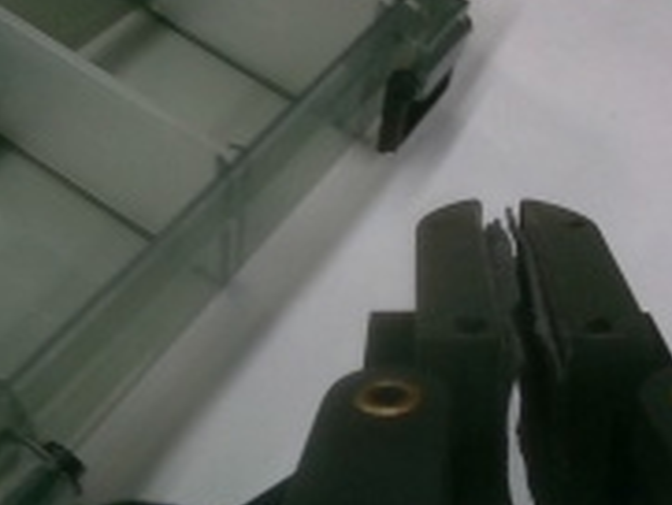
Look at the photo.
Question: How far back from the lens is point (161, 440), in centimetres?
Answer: About 14.6 centimetres.

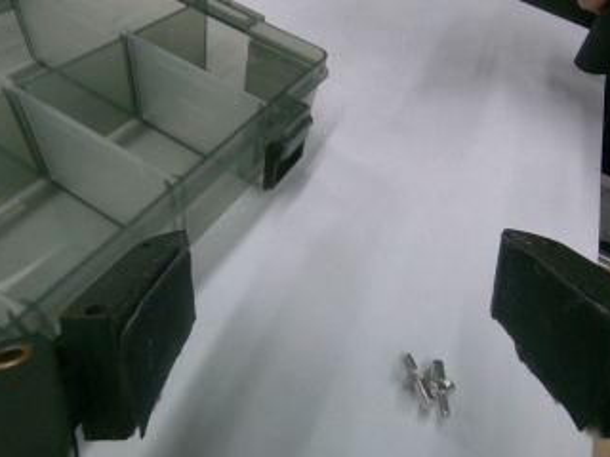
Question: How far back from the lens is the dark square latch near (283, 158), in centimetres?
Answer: About 15.9 centimetres.

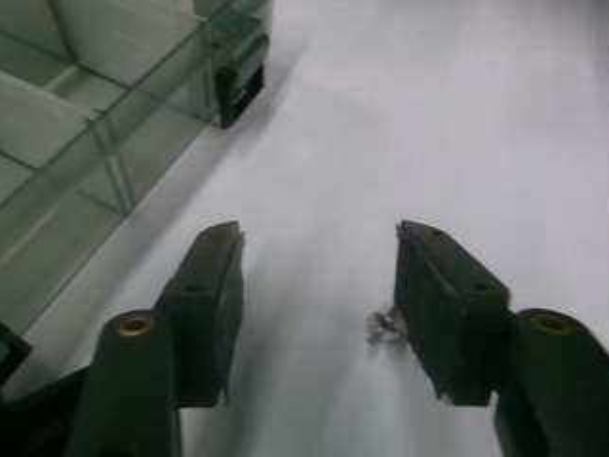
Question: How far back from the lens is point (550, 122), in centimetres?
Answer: About 18.2 centimetres.

